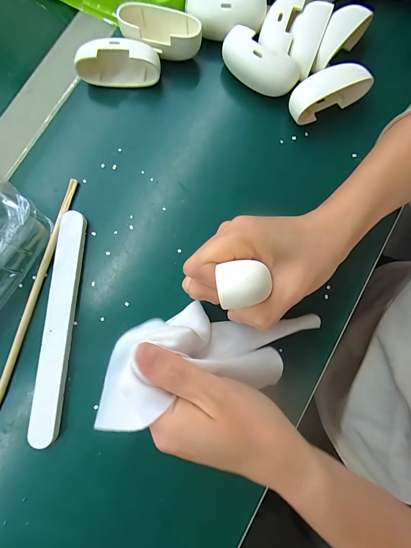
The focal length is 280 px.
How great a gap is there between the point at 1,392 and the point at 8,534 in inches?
3.82

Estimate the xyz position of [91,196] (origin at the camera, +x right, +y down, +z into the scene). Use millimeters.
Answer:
(-96, -65, 238)

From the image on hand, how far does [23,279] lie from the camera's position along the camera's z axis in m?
0.226

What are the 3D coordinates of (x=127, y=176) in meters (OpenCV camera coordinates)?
(-0.066, -0.083, 0.240)

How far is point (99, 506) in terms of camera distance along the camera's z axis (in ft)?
0.668

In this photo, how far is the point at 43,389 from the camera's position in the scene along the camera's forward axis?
0.679ft

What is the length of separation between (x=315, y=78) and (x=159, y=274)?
7.95 inches

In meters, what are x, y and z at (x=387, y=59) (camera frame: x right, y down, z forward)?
(0.174, -0.206, 0.271)

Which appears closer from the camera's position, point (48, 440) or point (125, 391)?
point (125, 391)

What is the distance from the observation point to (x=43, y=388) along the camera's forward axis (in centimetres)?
20.7

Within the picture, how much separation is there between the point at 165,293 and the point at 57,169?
139 millimetres

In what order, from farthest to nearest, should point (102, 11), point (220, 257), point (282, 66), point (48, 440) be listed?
point (102, 11), point (282, 66), point (48, 440), point (220, 257)

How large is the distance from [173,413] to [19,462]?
14.9cm

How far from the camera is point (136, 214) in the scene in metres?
0.234

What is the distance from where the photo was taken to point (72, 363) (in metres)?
0.217

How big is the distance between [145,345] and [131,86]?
22.9 centimetres

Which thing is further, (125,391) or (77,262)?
(77,262)

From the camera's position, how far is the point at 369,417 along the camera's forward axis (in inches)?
12.84

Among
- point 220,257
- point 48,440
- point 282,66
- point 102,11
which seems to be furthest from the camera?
point 102,11

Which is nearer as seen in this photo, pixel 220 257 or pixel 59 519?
pixel 220 257

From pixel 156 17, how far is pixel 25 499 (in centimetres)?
39.0

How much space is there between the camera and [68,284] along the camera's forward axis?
0.719ft

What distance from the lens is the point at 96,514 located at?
0.203 metres
